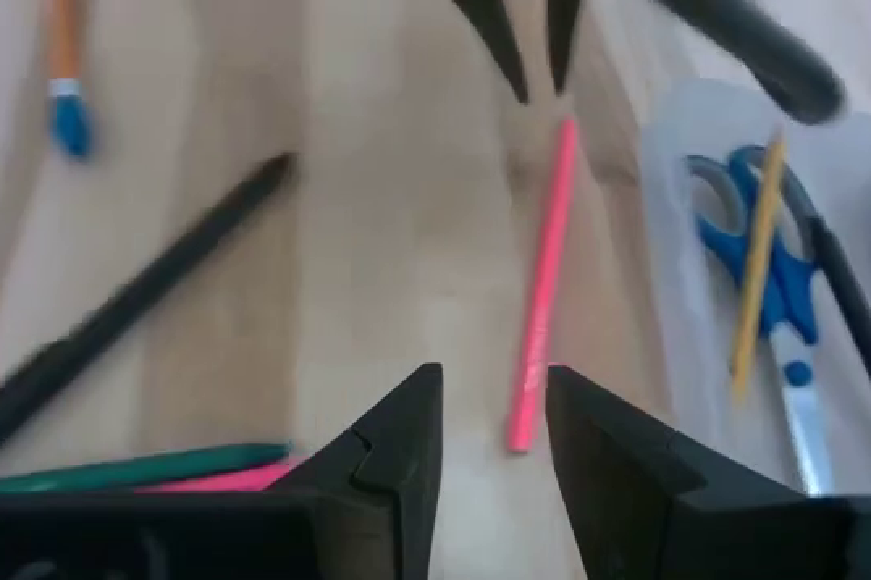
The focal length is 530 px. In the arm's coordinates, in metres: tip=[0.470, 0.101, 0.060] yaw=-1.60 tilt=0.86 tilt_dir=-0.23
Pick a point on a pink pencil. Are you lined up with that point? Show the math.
Pink pencil: at (529, 388)
Going straight down, the gripper lands at: (429, 451)
Offset right in the picture ≈ 0.036 m
Offset up in the picture ≈ 0.024 m
Picture right, in the arm's axes = (cos(yaw), sin(yaw)) = (cos(-1.60), sin(-1.60)) = (-0.029, -1.000)
Picture up, in the arm's axes = (-sin(yaw), cos(yaw)) = (1.000, -0.029)
Move = offset right × picture right + offset up × picture up = 0.036 × (-0.029, -1.000) + 0.024 × (1.000, -0.029) = (0.023, -0.037) m
New position = tip + move = (0.470, 0.101) + (0.023, -0.037) = (0.493, 0.064) m
Distance to move = √(0.023² + (-0.037)²) = 0.044 m
Lined up (within 0.02 m)? 0.044 ≥ 0.02, so no
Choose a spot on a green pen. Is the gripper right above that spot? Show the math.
Green pen: at (197, 462)
Going straight down, the gripper lands at: (429, 451)
Offset right in the picture ≈ -0.069 m
Offset up in the picture ≈ -0.008 m
Picture right, in the arm's axes = (cos(yaw), sin(yaw)) = (cos(-1.60), sin(-1.60)) = (-0.029, -1.000)
Picture up, in the arm's axes = (-sin(yaw), cos(yaw)) = (1.000, -0.029)
Move = offset right × picture right + offset up × picture up = -0.069 × (-0.029, -1.000) + (-0.008) × (1.000, -0.029) = (-0.006, 0.069) m
New position = tip + move = (0.470, 0.101) + (-0.006, 0.069) = (0.464, 0.170) m
Distance to move = √((-0.006)² + 0.069²) = 0.069 m
Lined up (within 0.02 m)? 0.069 ≥ 0.02, so no
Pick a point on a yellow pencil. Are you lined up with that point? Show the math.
Yellow pencil: at (765, 217)
Going straight down, the gripper lands at: (429, 451)
Offset right in the picture ≈ 0.140 m
Offset up in the picture ≈ 0.099 m
Picture right, in the arm's axes = (cos(yaw), sin(yaw)) = (cos(-1.60), sin(-1.60)) = (-0.029, -1.000)
Picture up, in the arm's axes = (-sin(yaw), cos(yaw)) = (1.000, -0.029)
Move = offset right × picture right + offset up × picture up = 0.140 × (-0.029, -1.000) + 0.099 × (1.000, -0.029) = (0.095, -0.143) m
New position = tip + move = (0.470, 0.101) + (0.095, -0.143) = (0.565, -0.042) m
Distance to move = √(0.095² + (-0.143)²) = 0.172 m
Lined up (within 0.02 m)? 0.172 ≥ 0.02, so no
